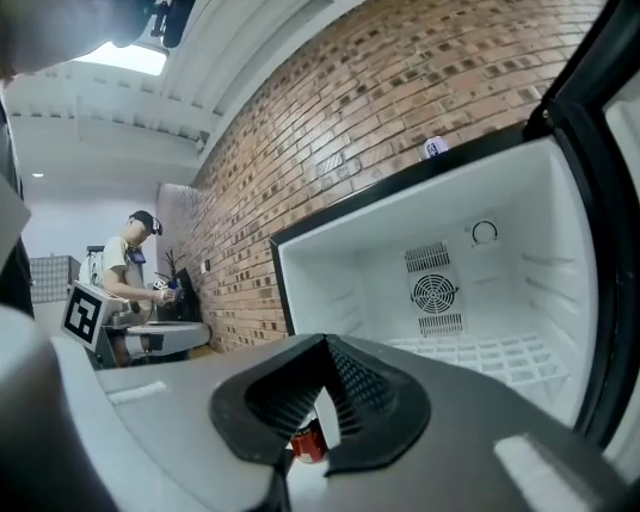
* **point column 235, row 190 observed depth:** 108.1 centimeters
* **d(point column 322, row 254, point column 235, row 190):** 100.3 centimeters
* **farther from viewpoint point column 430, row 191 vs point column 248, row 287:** point column 248, row 287
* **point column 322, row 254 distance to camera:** 36.6 centimeters
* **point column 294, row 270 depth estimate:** 31.3 centimeters
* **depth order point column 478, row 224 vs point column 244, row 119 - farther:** point column 244, row 119
